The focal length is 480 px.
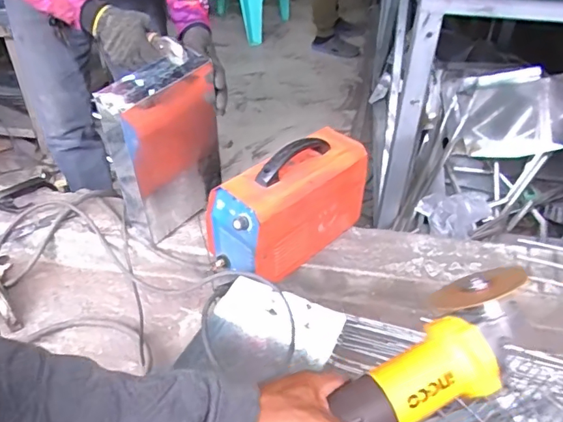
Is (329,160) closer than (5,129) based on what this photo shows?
Yes

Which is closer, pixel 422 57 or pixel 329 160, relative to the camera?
pixel 329 160

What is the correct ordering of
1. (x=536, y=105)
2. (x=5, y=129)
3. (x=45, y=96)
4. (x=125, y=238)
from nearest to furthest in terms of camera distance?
(x=125, y=238) < (x=45, y=96) < (x=536, y=105) < (x=5, y=129)

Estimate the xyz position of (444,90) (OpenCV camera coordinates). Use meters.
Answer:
(0.564, -0.417, 1.673)

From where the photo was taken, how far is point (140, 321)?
1.05m

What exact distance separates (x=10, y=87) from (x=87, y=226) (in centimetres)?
130.7

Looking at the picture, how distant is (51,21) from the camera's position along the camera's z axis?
3.632 feet

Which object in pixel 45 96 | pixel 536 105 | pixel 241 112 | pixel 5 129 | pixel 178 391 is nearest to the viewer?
pixel 178 391

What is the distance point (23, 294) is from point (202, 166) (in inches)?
19.71

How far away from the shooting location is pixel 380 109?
78.33 inches

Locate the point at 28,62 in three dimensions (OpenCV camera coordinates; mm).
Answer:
(-623, -365, 1191)

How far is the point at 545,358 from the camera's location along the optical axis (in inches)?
38.00

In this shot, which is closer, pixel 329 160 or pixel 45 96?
pixel 329 160

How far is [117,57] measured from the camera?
3.115ft

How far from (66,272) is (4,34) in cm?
99.0

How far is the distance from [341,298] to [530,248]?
0.44m

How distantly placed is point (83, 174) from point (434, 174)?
101.1 centimetres

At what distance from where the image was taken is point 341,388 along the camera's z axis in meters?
0.43

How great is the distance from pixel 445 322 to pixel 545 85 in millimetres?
1576

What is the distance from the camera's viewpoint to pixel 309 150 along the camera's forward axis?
96.6 cm

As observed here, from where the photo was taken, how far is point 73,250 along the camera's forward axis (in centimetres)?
112.2

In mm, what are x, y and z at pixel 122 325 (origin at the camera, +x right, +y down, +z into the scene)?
(-342, 246, 1044)

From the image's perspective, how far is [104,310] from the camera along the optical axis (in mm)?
1067
